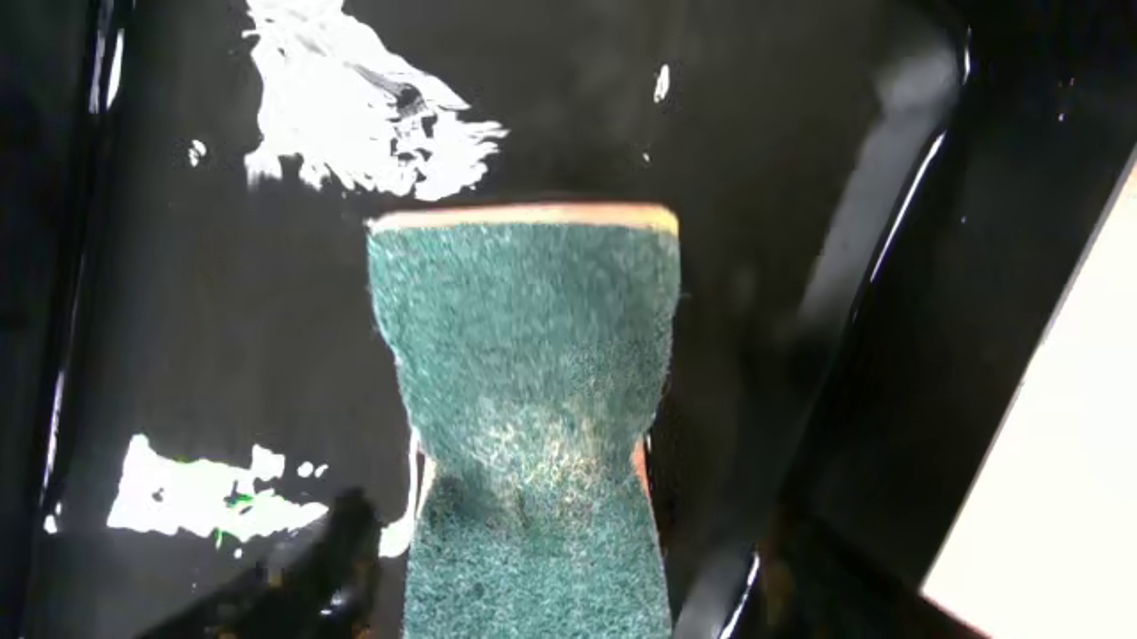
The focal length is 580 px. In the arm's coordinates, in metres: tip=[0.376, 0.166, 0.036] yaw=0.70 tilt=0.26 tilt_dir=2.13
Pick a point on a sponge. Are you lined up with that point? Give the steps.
Sponge: pixel (523, 355)
Spot straight below the gripper: (562, 487)
Offset right in the image ≈ -0.007 m
Offset up in the image ≈ 0.026 m
Image right, in the arm's axes = (cos(yaw), sin(yaw)) = (cos(0.70), sin(0.70)) = (0.765, 0.644)
Image up, in the arm's axes = (-sin(yaw), cos(yaw)) = (-0.644, 0.765)
Move = offset right × image right + offset up × image up = -0.007 × (0.765, 0.644) + 0.026 × (-0.644, 0.765) = (-0.022, 0.015) m
Target = tip + move = (0.376, 0.166) + (-0.022, 0.015) = (0.354, 0.181) m
Length of the move = √((-0.022)² + 0.015²) = 0.027 m
Lined up (within 0.02 m)? 0.027 ≥ 0.02, so no
